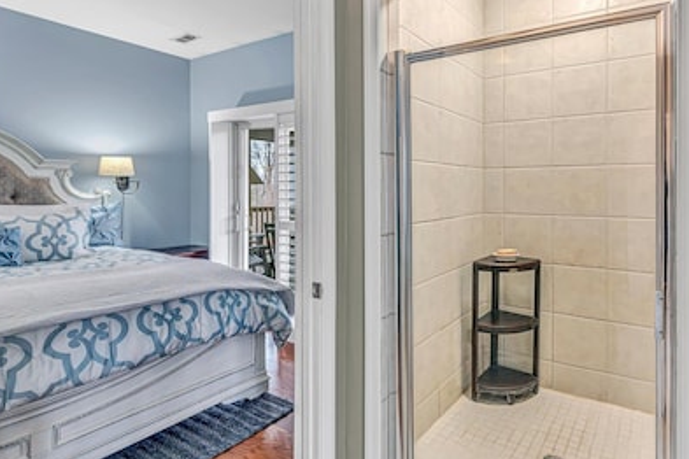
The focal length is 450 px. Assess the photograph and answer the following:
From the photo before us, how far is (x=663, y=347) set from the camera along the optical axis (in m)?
1.03

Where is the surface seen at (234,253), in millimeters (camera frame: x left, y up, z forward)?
(1060, -220, 4966)

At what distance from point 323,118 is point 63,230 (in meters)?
2.91

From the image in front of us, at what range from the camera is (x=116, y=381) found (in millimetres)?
2326

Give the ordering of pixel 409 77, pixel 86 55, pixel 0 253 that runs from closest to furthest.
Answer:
pixel 409 77 < pixel 0 253 < pixel 86 55

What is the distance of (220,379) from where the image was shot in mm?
2723

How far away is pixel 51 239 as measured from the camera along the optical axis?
3625 mm

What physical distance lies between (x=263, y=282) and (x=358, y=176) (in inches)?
56.1

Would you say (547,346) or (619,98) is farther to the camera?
(547,346)

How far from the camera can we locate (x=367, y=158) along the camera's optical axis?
5.07ft

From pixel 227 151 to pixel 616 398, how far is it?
13.3 feet

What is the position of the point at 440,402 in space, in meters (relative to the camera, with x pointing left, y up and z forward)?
(-0.51, -0.88, 2.34)

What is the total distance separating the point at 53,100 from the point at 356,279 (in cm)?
375

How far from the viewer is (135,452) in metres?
2.41

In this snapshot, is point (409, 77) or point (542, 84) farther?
point (542, 84)

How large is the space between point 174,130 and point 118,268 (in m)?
2.27

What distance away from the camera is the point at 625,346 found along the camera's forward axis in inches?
85.5

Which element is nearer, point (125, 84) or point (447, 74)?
point (447, 74)

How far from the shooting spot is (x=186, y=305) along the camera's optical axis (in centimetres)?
245

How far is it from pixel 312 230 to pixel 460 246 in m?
1.13

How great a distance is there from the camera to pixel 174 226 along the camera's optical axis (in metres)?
5.03

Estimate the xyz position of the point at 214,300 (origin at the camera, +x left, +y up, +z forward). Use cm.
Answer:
(64, -36, 256)

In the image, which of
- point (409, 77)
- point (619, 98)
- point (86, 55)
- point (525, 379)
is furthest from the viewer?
point (86, 55)
